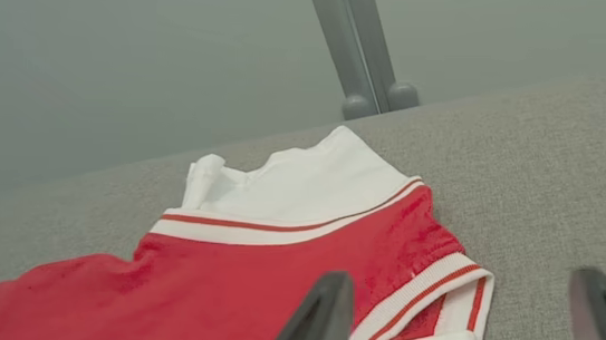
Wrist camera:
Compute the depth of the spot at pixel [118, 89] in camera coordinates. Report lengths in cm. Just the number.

72.2

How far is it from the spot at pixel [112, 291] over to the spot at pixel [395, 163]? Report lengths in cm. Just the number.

17.5

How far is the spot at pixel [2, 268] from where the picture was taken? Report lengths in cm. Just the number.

38.9

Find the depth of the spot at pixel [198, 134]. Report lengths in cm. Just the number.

76.2

